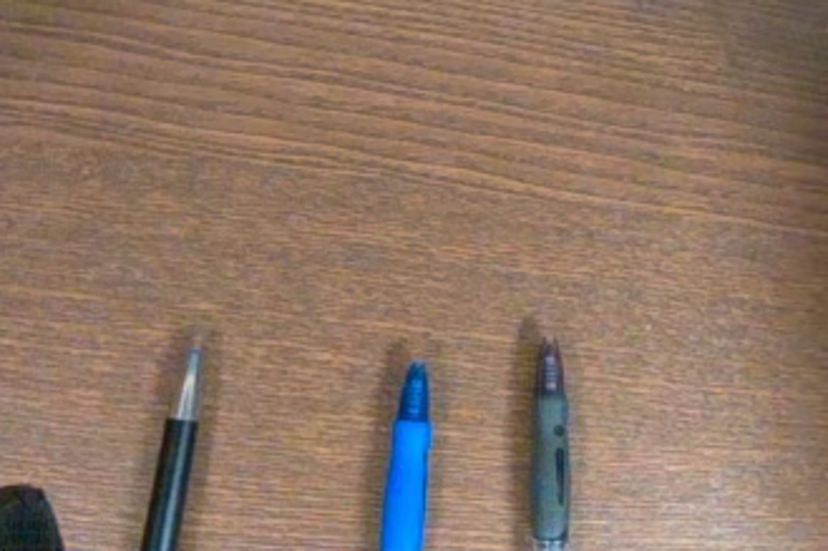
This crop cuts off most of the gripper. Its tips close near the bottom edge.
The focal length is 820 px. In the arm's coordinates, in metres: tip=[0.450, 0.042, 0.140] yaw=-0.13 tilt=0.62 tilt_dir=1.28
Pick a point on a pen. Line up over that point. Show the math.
Pen: at (408, 434)
Spot straight below the gripper: (407, 432)
Error right in the picture ≈ 0.001 m
Error up in the picture ≈ 0.000 m
Picture right, in the arm's axes = (cos(yaw), sin(yaw)) = (cos(-0.13), sin(-0.13)) = (0.992, -0.130)
Picture up, in the arm's axes = (-sin(yaw), cos(yaw)) = (0.130, 0.992)
Move = error right × picture right + error up × picture up = 0.001 × (0.992, -0.130) + 0.000 × (0.130, 0.992) = (0.001, 0.000) m
Goal = tip + move = (0.450, 0.042) + (0.001, 0.000) = (0.451, 0.042) m
Distance to move = √(0.001² + 0.000²) = 0.001 m
Lined up to begin with (within 0.02 m)? 0.001 < 0.02, so yes
